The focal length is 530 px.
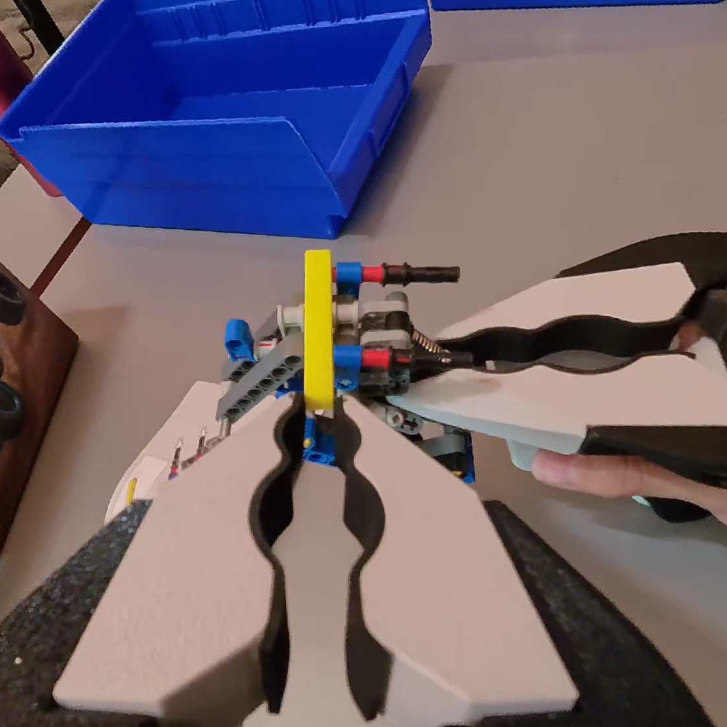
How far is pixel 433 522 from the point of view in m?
0.089

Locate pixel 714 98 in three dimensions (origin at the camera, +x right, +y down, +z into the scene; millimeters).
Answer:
(237, -173, 422)

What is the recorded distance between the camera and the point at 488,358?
0.642 feet

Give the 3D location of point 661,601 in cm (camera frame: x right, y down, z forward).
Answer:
(13.5, 11.0, 23.5)

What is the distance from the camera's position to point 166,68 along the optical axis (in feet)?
1.947

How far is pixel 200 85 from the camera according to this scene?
1.964 feet

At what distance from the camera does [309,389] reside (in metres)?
0.149

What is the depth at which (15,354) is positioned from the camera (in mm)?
358

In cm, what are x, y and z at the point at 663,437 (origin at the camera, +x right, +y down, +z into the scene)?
(8.4, 2.3, 15.5)

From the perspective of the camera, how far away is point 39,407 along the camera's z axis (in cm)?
37.2

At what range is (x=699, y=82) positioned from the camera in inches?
17.11

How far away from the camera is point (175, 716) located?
0.055 metres

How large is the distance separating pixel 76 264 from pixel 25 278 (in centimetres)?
5.7
